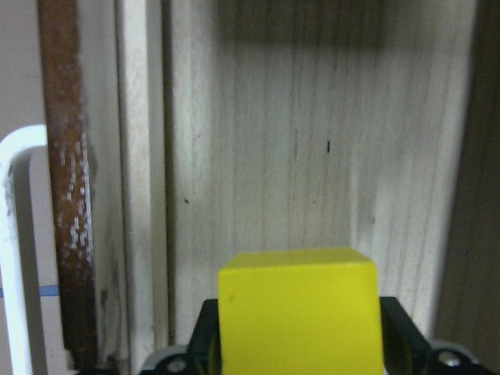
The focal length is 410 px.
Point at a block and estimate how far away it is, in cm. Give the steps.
Location: (299, 311)
Edge pixels: (220, 321), (380, 313)
Size in pixels = sqrt((380 - 220)^2 + (321 - 313)^2) = 160 px
Real size ≈ 4.9 cm
Distance = focal length * real size / size in pixels = 410 * 4.9 / 160 = 12.6 cm
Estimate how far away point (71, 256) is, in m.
0.11
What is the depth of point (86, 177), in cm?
10.3
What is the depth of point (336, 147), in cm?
18.2
